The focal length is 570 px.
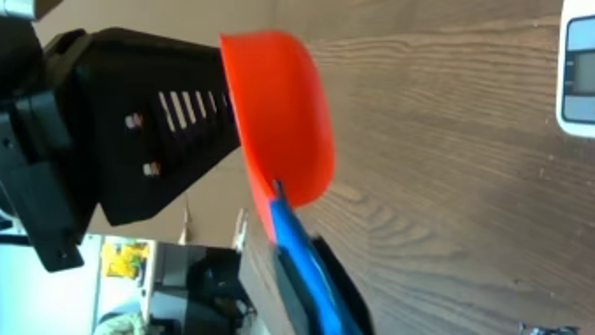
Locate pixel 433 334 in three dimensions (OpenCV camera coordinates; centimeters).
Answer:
(10.3, 12.7, 45.5)

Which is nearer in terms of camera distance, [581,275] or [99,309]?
[581,275]

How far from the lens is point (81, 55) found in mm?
200

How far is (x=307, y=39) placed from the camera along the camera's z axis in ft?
2.636

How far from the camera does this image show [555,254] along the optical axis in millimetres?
350

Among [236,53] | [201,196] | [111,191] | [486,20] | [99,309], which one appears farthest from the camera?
[99,309]

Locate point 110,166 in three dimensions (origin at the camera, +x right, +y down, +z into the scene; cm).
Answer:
(-6.9, 0.0, 20.4)

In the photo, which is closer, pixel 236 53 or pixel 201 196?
pixel 236 53

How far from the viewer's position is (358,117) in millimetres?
620

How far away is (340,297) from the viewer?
10.2 cm

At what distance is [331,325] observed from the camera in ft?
0.316

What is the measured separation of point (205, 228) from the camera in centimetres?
105.0

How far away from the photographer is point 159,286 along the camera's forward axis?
2925 mm

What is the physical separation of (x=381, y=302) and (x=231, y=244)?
56.9 centimetres

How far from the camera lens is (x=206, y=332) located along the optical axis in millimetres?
2932

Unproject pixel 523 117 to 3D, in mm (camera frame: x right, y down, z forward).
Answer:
(144, -33, 385)

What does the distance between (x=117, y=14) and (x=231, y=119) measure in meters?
0.781

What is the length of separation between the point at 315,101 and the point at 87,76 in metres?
0.080

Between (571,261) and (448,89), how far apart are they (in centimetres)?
17.6

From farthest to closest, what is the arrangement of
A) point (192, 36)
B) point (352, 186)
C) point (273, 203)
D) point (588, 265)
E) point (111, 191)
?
point (192, 36) → point (352, 186) → point (588, 265) → point (111, 191) → point (273, 203)

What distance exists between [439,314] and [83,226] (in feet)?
1.069

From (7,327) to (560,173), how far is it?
297.3 cm

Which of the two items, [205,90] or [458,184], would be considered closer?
[205,90]
